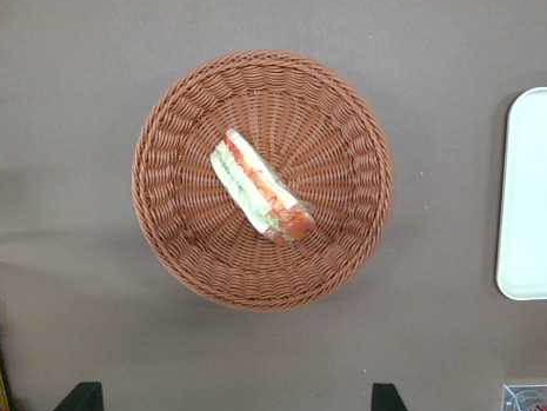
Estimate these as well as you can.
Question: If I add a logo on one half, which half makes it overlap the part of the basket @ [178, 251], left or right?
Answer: left

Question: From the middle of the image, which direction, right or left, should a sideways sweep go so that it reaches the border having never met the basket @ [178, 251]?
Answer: right

